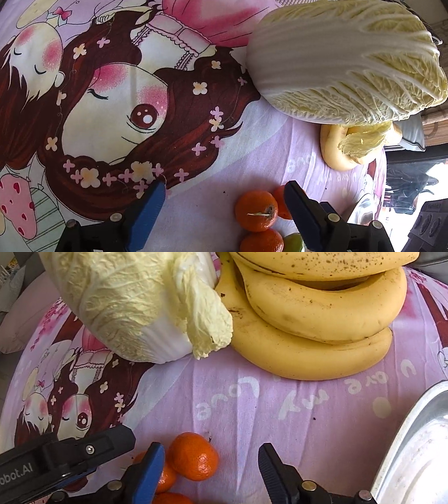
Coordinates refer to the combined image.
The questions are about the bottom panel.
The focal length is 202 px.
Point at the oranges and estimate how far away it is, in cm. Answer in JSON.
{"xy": [194, 456], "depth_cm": 12.5}
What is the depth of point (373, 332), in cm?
10.0
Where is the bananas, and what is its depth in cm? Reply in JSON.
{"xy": [321, 293], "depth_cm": 10.4}
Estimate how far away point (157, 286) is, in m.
0.088
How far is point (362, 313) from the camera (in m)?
0.096
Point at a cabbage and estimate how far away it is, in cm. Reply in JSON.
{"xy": [127, 269], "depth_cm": 7.3}
